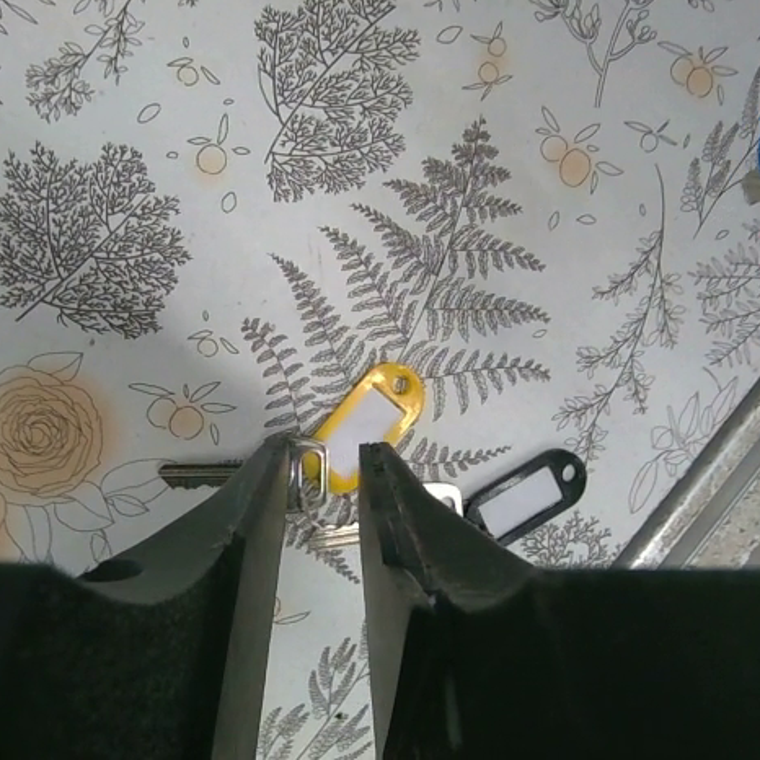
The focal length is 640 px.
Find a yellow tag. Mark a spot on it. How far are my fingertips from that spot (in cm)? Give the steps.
Where the fingertips would meet: at (319, 456), depth ≈ 14.9 cm
Yellow tag: at (384, 405), depth ≈ 20.7 cm
Forward = object depth − fingertip depth = 20.7 − 14.9 = 5.8 cm
Right of the fingertips ≈ 2.0 cm
Down from the fingertips ≈ -1.0 cm
Total distance = √(forward² + right² + down²) = √(5.8² + 2.0² + (-1.0)²) = 6.2 cm
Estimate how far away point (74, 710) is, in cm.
3.9
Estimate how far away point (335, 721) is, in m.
0.213
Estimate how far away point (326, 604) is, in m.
0.210
